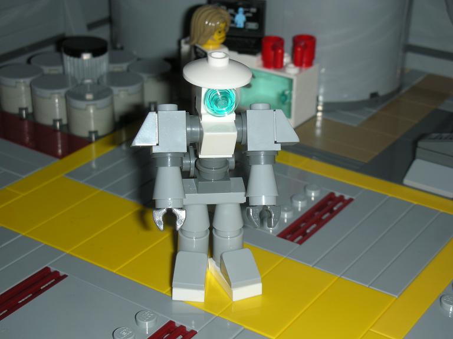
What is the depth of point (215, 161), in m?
0.22
